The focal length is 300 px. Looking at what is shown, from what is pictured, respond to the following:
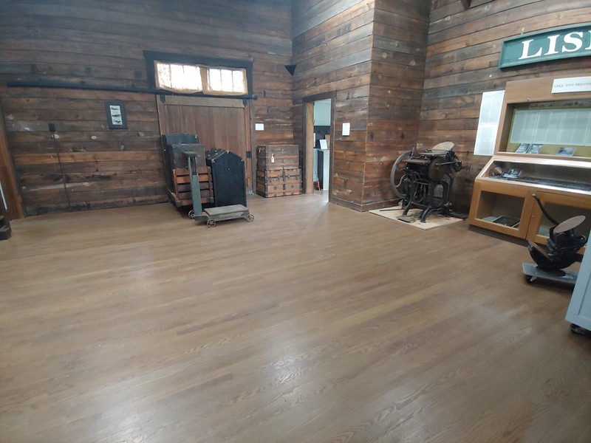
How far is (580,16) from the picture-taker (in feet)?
10.3

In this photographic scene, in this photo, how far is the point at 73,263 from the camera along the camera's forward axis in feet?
9.42

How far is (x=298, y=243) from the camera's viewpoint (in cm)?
342

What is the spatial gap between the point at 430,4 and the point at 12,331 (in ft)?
20.2

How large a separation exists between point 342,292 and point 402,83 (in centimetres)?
373

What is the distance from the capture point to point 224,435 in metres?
1.26

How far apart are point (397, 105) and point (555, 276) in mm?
3217

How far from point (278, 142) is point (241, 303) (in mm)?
4785

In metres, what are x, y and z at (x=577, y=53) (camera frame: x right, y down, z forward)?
(2.97, -1.77, 3.17)

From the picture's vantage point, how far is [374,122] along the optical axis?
14.9 ft

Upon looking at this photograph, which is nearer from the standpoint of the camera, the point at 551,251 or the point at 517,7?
the point at 551,251

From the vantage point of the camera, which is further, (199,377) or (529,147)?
(529,147)

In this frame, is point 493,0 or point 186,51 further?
point 186,51

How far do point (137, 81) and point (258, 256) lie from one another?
3931 millimetres

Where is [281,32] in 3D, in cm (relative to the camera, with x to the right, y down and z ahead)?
(-27, -371, 592)

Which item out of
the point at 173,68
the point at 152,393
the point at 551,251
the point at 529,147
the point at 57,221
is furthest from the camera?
the point at 173,68

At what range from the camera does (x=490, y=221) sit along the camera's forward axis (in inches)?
145

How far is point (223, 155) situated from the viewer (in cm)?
436

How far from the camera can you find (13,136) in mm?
4402

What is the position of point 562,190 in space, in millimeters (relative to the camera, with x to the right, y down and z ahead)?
(2615, -307, 2945)

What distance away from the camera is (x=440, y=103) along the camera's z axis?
4629mm

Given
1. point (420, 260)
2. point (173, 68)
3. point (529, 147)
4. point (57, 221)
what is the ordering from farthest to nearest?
point (173, 68) → point (57, 221) → point (529, 147) → point (420, 260)

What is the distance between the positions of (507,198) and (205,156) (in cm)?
423
